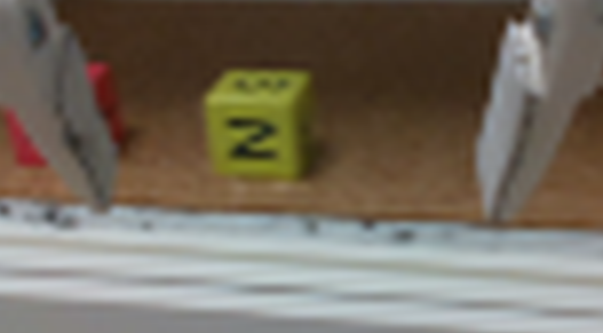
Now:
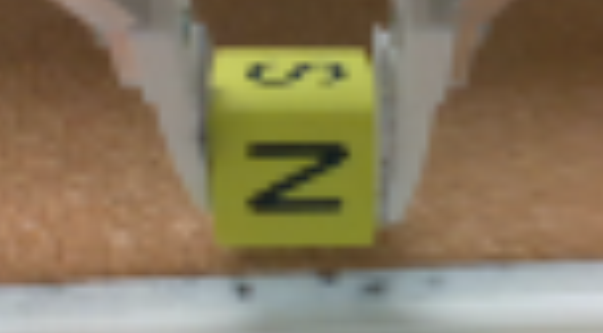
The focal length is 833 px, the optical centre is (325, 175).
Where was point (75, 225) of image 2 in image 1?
[214, 183]
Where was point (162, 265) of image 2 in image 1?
[259, 210]
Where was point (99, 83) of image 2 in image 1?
hidden
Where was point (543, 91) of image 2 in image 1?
out of view
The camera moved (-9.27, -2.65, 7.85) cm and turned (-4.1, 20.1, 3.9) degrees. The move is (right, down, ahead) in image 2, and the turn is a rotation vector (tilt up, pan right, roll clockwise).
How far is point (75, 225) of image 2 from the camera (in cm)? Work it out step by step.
In image 1: (214, 183)
Lens distortion: small
With the camera's turn undone = (214, 183) rotated by (4.1, -20.1, -3.9) degrees = (-114, 139)
Disparity in x = -114 - 75 = -189 px
Pixels from centre = -114 - 325 = -439 px
Depth = (focal length · move right - pixels from centre · move ahead) / disparity = (833 · (-9.27) - (-439) · 7.85) / (-189) = (-7721.91 - (-3446.15)) / (-189) = -4275.76 / (-189) = 22.6 cm
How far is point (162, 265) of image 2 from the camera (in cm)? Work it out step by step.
In image 1: (259, 210)
Lens distortion: small
With the camera's turn undone = (259, 210) rotated by (4.1, -20.1, -3.9) degrees = (-56, 166)
Disparity in x = -56 - 162 = -218 px
Pixels from centre = -56 - 325 = -381 px
Depth = (focal length · move right - pixels from centre · move ahead) / disparity = (833 · (-9.27) - (-381) · 7.85) / (-218) = (-7721.91 - (-2990.85)) / (-218) = -4731.06 / (-218) = 21.7 cm
